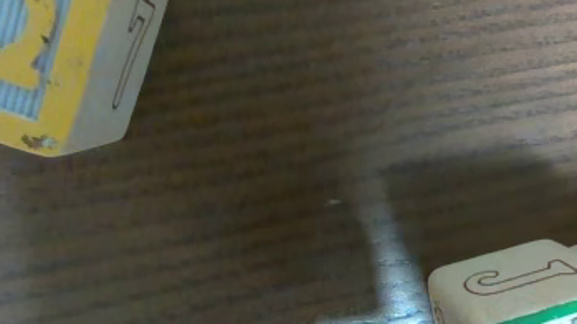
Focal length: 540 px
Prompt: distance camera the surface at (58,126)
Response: 73 mm

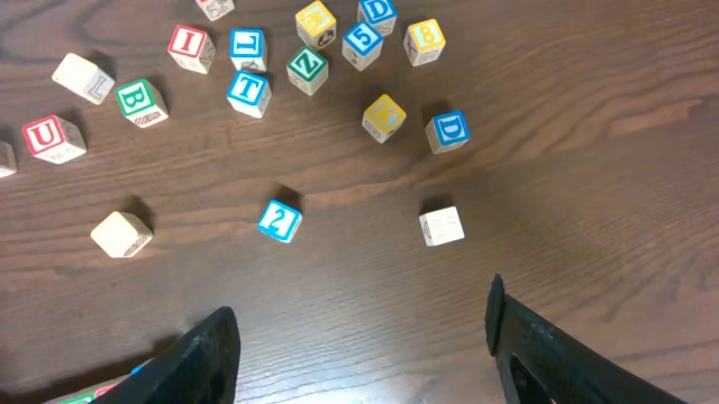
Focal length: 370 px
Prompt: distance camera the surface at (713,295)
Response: 374 mm

